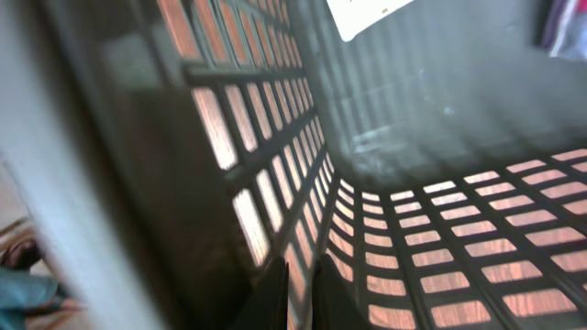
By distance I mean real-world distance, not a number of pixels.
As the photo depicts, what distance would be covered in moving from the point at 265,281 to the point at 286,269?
1.3cm

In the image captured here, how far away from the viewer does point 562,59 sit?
0.824ft

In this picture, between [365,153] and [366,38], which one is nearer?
[366,38]

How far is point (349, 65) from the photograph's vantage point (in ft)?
0.932

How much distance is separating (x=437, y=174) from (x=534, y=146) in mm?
88

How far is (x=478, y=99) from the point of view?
0.897 ft

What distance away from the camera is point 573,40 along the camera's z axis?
0.244 m

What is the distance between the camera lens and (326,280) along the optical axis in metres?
0.073

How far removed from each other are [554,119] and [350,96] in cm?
18.4

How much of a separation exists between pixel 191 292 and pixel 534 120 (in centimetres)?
32.4

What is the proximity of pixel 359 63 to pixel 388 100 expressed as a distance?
0.147 feet

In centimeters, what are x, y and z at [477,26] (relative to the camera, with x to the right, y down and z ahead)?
(15.7, -12.1, 25.4)

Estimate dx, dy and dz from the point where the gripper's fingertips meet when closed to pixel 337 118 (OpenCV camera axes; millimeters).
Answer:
(43, -82, 207)

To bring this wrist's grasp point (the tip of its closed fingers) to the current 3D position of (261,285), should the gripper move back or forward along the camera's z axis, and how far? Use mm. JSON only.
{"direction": "back", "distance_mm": 24}

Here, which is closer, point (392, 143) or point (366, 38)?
point (366, 38)

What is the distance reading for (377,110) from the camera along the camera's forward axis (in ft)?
0.964

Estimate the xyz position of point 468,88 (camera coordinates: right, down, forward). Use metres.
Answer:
(0.159, -0.072, 0.272)

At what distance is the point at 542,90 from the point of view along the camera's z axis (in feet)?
0.856

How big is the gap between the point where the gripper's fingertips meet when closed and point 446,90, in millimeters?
253

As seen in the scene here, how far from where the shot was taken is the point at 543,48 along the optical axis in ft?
0.824

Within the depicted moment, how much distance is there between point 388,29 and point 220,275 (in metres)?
0.264

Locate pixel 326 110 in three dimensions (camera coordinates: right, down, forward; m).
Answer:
(0.031, -0.056, 0.301)

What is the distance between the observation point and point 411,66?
10.85 inches
